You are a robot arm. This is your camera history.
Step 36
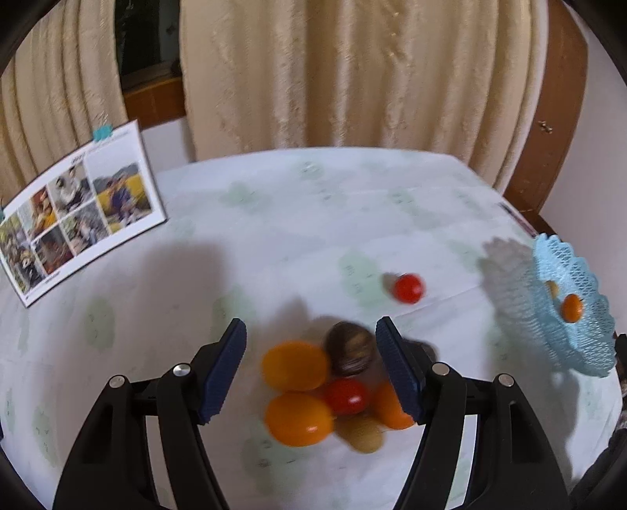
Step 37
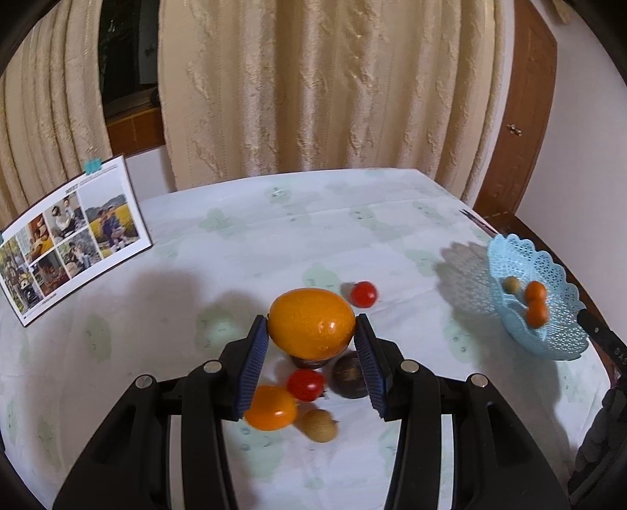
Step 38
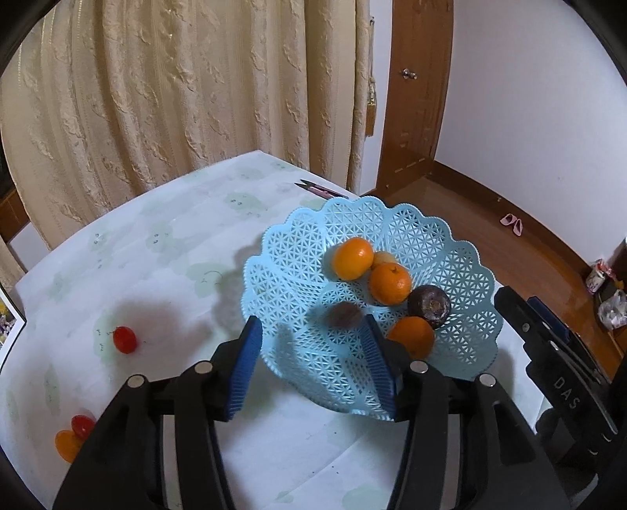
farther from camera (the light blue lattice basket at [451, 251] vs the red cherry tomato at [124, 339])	The light blue lattice basket
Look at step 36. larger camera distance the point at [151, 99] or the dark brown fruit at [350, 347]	The point at [151, 99]
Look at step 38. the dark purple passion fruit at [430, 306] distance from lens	187 mm
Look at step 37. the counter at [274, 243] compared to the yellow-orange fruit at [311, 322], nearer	The yellow-orange fruit
